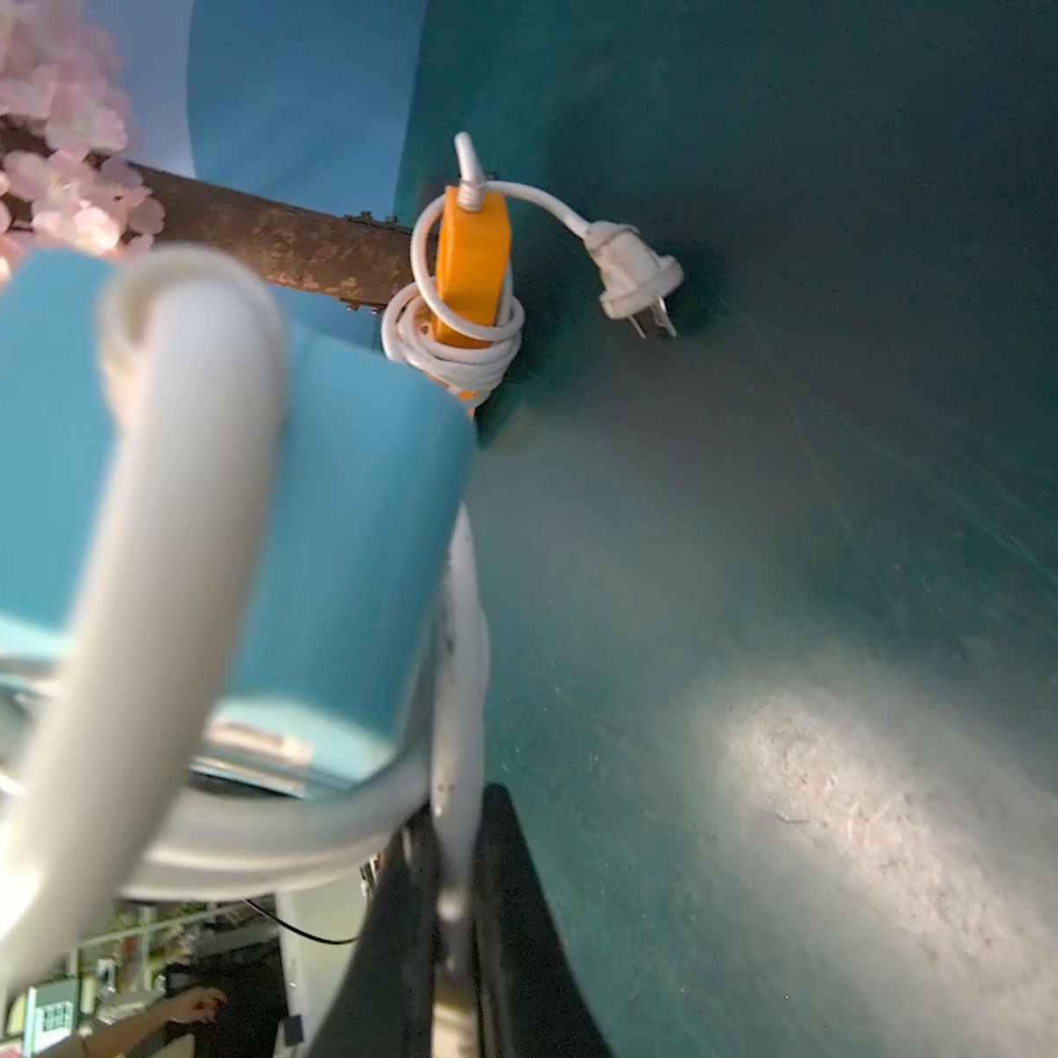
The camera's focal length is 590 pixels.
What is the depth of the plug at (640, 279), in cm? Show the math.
Real size ~ 3.2 cm
Edges: (602, 279), (682, 279)
Size in the image = 682 - 602 = 80 px
Depth = focal length * real size / size in the image = 590 * 3.2 / 80 = 23.6 cm
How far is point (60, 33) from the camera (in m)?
0.352
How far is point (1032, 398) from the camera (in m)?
0.151
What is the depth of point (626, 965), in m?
0.266
